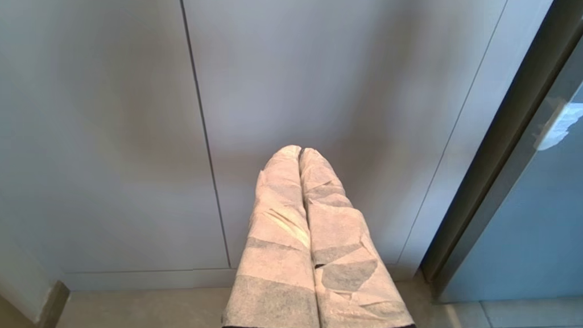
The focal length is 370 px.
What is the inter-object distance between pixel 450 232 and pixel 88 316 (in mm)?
1011

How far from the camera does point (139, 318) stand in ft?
3.331

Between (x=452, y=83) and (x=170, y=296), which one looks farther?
(x=170, y=296)

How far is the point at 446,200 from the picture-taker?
88.1cm

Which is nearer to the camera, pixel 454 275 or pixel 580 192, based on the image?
pixel 580 192

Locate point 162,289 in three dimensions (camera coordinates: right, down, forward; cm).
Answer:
(-38.7, 37.1, 107.4)

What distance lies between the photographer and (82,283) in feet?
3.335

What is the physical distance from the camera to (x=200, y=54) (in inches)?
22.53

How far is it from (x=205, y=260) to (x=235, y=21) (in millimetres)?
656

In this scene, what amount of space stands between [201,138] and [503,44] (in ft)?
1.709

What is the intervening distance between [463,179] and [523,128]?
16.2 cm

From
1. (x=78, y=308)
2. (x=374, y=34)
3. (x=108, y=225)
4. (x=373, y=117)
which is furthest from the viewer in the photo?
(x=78, y=308)

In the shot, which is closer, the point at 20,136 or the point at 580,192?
the point at 20,136

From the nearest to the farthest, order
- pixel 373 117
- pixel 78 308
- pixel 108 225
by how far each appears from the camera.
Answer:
pixel 373 117, pixel 108 225, pixel 78 308

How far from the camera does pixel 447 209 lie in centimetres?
90.2

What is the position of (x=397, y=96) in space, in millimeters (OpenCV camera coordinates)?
(178, -116, 665)

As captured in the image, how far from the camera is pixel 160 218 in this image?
0.839m

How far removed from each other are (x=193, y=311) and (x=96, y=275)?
28.7 cm

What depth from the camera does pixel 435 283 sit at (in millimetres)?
1062

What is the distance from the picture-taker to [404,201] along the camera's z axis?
0.870 metres

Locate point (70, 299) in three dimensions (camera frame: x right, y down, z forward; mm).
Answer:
(-652, 397, 1037)

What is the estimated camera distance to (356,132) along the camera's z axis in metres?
0.714

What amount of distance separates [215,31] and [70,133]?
332 millimetres
